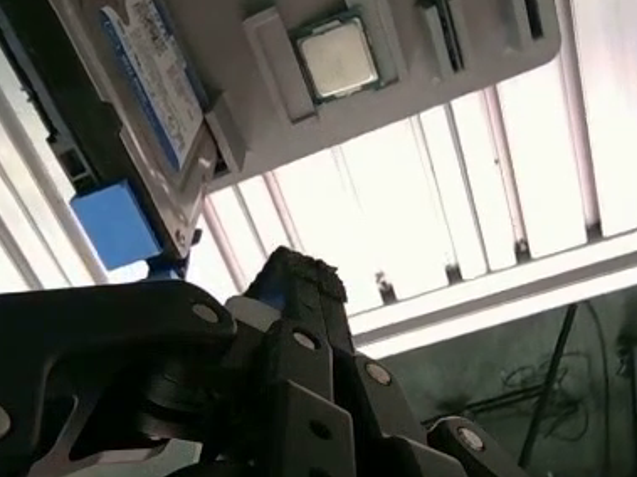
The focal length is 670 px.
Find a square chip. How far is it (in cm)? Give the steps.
Position in the image: (338, 57)
Edges: (324, 19), (349, 95)
Size in the image = sqrt((349 - 324)^2 + (95 - 19)^2) = 80 px
True size: about 3.7 cm
Depth = focal length * true size / size in the image = 670 * 3.7 / 80 = 31.0 cm
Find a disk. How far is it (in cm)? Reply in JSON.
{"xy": [100, 81], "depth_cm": 19.6}
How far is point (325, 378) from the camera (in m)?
0.115
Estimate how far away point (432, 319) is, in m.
0.412
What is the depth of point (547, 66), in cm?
33.0
